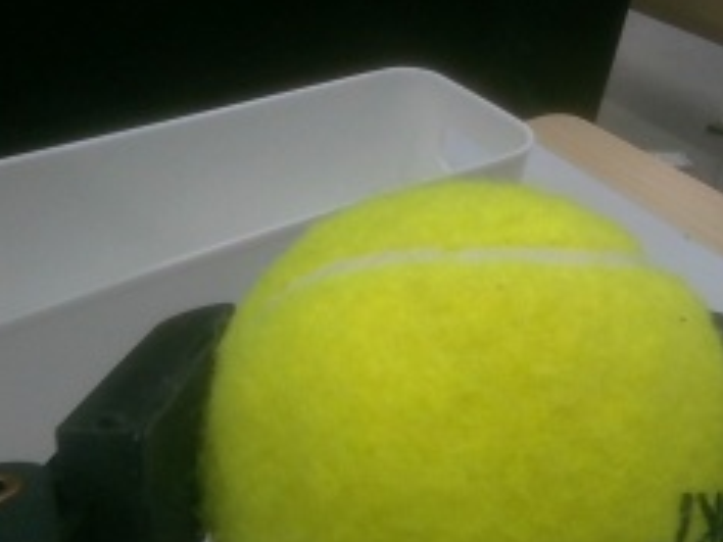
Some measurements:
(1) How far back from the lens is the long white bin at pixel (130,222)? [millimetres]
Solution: 294 mm.
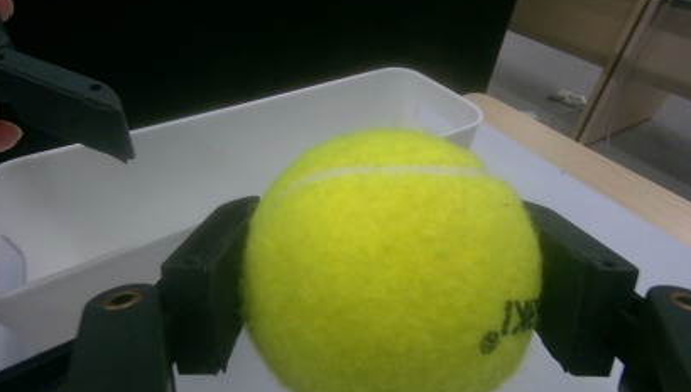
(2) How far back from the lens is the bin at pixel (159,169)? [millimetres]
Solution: 233 mm.
